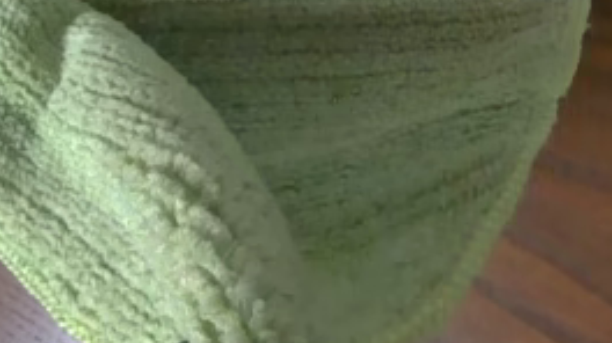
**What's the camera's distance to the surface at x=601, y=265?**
18.5 cm.

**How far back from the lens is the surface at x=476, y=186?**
18.0 cm.

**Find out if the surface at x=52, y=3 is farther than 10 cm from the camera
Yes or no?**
Yes.

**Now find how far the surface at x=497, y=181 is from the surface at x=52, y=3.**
12.2 cm.

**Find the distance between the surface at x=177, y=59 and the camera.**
20.5 cm.

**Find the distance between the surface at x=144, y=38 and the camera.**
20.6 cm.

